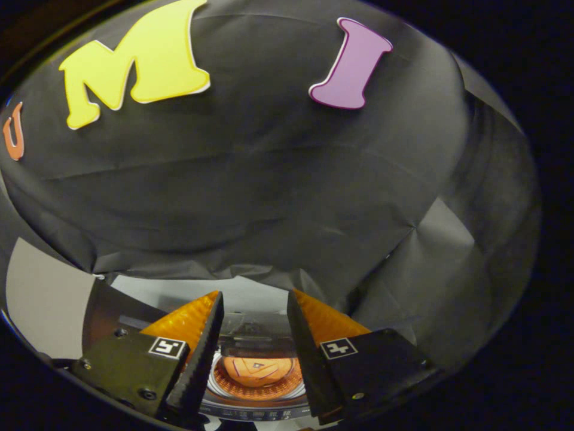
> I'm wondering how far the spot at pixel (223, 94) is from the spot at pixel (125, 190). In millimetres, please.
408 mm
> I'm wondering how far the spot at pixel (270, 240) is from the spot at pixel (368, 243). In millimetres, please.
385 mm
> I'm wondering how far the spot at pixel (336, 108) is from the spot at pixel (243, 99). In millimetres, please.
188 mm
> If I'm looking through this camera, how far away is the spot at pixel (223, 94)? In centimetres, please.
25.9 cm
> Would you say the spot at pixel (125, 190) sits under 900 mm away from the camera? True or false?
true
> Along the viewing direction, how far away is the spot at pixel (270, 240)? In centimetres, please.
77.5 cm
